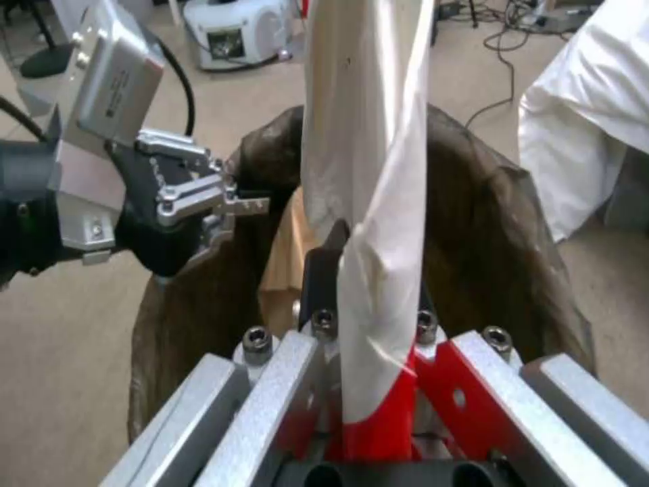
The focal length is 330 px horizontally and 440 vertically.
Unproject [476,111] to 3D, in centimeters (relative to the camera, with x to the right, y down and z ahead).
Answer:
(56.5, -36.9, 124.2)

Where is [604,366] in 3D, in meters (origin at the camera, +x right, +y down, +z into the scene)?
(0.519, 0.174, 0.615)

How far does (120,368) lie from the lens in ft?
2.377

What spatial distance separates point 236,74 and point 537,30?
151.2cm

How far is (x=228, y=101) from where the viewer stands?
1.503 metres

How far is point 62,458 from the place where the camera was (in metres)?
0.623

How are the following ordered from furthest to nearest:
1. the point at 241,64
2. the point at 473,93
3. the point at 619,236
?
the point at 241,64 → the point at 473,93 → the point at 619,236

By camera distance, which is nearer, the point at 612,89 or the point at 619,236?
the point at 612,89

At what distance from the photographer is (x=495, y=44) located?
62.59 inches

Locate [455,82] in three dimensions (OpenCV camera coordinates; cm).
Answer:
(54.4, -50.8, 139.8)

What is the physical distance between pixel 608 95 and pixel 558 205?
21.0cm

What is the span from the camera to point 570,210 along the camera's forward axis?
0.776 meters

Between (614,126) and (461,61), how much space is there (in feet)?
3.225

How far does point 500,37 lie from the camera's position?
1.629 m

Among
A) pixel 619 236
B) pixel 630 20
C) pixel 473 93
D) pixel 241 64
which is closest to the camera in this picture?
pixel 630 20

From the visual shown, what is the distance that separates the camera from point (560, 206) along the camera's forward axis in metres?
0.784

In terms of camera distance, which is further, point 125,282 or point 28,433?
point 125,282

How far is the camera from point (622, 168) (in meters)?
0.727

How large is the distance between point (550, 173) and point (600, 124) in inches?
5.10

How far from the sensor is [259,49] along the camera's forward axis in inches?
66.34

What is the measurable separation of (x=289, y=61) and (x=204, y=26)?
16.86 inches

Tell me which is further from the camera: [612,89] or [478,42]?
[478,42]

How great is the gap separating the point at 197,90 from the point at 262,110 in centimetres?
42.8
